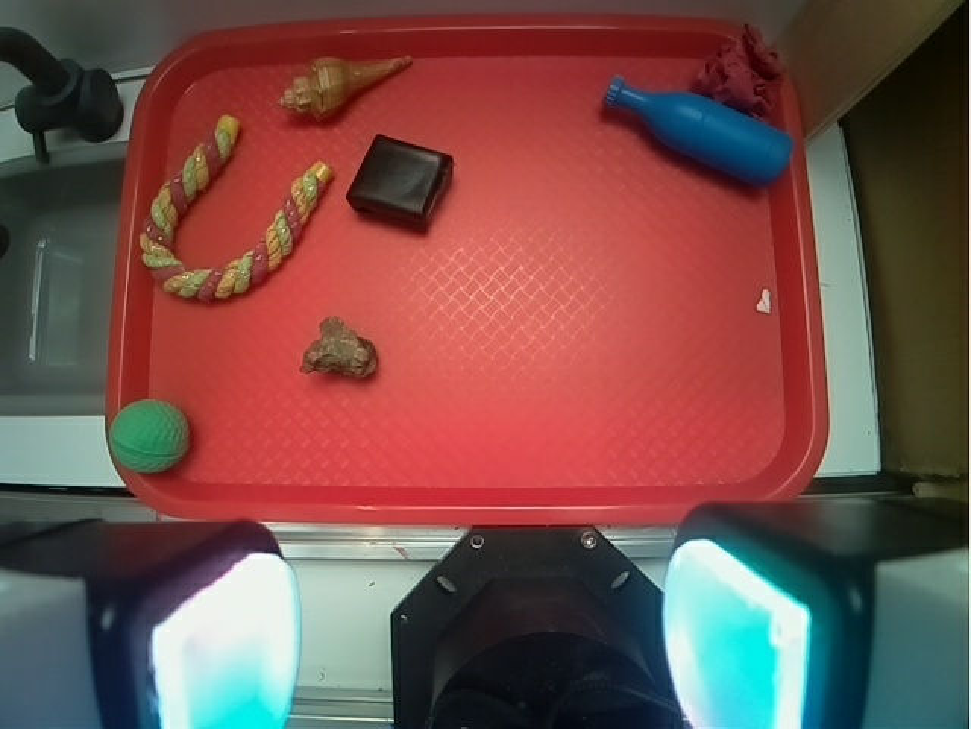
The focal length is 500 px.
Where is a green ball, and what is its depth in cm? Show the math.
Position in the image: (149, 429)
Opposite edges: (109, 436), (188, 436)
Size in pixels = 188 - 109 = 79 px
Actual size ≈ 4.1 cm
Depth = focal length * actual size / size in pixels = 500 * 4.1 / 79 = 25.9 cm
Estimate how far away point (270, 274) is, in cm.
31.3
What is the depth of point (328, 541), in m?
0.30
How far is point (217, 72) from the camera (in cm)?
32.4
